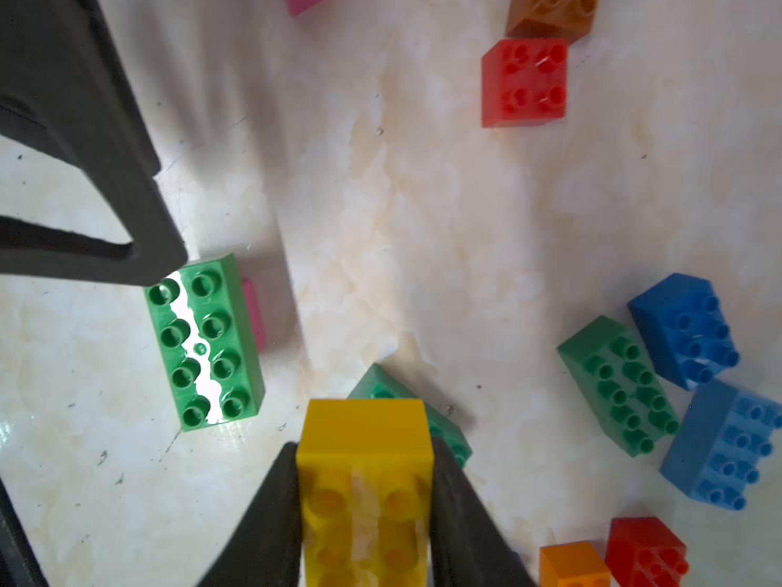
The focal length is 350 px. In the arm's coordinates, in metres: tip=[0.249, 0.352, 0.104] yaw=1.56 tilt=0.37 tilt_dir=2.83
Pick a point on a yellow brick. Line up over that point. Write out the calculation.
Yellow brick: pixel (366, 454)
Going straight down, the gripper lands at: (370, 465)
Offset right in the picture ≈ -0.002 m
Offset up in the picture ≈ 0.010 m
Picture right, in the arm's axes = (cos(yaw), sin(yaw)) = (cos(1.56), sin(1.56)) = (0.011, 1.000)
Picture up, in the arm's axes = (-sin(yaw), cos(yaw)) = (-1.000, 0.011)
Move = offset right × picture right + offset up × picture up = -0.002 × (0.011, 1.000) + 0.010 × (-1.000, 0.011) = (-0.010, -0.002) m
Target = tip + move = (0.249, 0.352) + (-0.010, -0.002) = (0.239, 0.350) m
Distance to move = √((-0.010)² + (-0.002)²) = 0.010 m
Lined up before the move (within 0.02 m)? 0.010 < 0.02, so yes
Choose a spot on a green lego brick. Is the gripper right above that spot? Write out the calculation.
Green lego brick: pixel (604, 358)
Going straight down, the gripper lands at: (370, 465)
Offset right in the picture ≈ 0.131 m
Offset up in the picture ≈ -0.004 m
Picture right, in the arm's axes = (cos(yaw), sin(yaw)) = (cos(1.56), sin(1.56)) = (0.011, 1.000)
Picture up, in the arm's axes = (-sin(yaw), cos(yaw)) = (-1.000, 0.011)
Move = offset right × picture right + offset up × picture up = 0.131 × (0.011, 1.000) + (-0.004) × (-1.000, 0.011) = (0.005, 0.131) m
Target = tip + move = (0.249, 0.352) + (0.005, 0.131) = (0.254, 0.483) m
Distance to move = √(0.005² + 0.131²) = 0.131 m
Lined up (within 0.02 m)? 0.131 ≥ 0.02, so no
